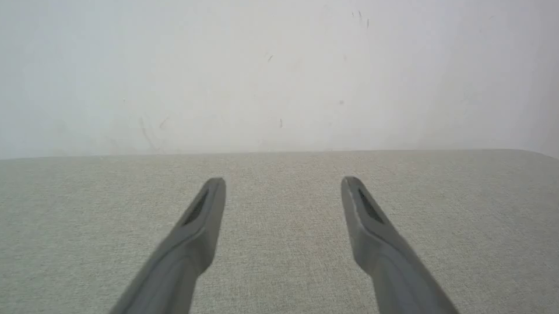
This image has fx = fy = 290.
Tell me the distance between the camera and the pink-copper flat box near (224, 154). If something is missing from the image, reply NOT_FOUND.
NOT_FOUND
